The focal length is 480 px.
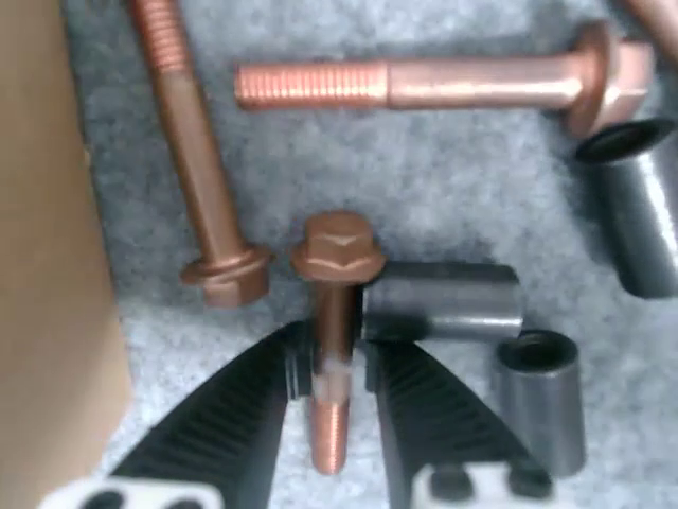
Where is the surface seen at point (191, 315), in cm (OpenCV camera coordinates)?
(-3.7, 1.5, 12.3)

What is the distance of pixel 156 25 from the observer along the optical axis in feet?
0.29

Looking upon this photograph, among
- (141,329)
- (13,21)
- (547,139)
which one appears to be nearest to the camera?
(13,21)

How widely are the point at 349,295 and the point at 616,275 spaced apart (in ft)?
0.21

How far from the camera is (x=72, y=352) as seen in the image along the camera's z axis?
0.10 meters

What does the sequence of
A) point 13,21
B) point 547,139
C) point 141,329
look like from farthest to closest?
point 141,329 → point 547,139 → point 13,21

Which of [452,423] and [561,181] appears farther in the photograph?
[561,181]

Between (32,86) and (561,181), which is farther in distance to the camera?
(561,181)

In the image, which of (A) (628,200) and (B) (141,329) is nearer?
(A) (628,200)

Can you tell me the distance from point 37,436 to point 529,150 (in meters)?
0.11

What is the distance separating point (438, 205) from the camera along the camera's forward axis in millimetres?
110

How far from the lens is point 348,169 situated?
107mm

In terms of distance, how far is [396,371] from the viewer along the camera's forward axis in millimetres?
101

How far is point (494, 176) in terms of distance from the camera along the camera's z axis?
107 millimetres

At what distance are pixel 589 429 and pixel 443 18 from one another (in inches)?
4.54

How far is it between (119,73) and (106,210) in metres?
0.03

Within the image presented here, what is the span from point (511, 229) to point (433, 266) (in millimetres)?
22

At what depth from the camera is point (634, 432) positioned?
13.5cm

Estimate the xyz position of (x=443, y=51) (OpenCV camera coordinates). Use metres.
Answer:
(0.022, -0.041, 0.097)

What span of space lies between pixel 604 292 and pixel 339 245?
0.228 ft

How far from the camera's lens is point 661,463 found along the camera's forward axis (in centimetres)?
14.0

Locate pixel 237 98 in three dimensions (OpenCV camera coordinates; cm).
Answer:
(-1.9, -3.1, 9.4)

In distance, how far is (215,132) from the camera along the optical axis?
0.10 meters
